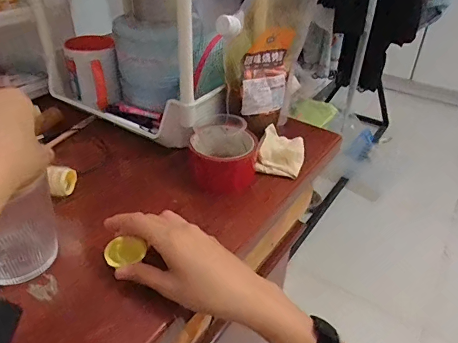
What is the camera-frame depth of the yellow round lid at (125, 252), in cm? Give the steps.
Opposite edges: (103, 251), (147, 251)
True span parallel to the image plane ≈ 4.2 cm
Span in the image = 147 - 103 = 44 px
Focal length ≈ 400 px
Depth = focal length * true span / span in the image = 400 * 4.2 / 44 = 38.2 cm
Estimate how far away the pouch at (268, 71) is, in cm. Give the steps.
Opposite edges: (274, 26), (258, 115)
True span parallel to the image plane ≈ 12.4 cm
Span in the image = sqrt((274 - 258)^2 + (115 - 26)^2) = 90 px
Depth = focal length * true span / span in the image = 400 * 12.4 / 90 = 55.1 cm
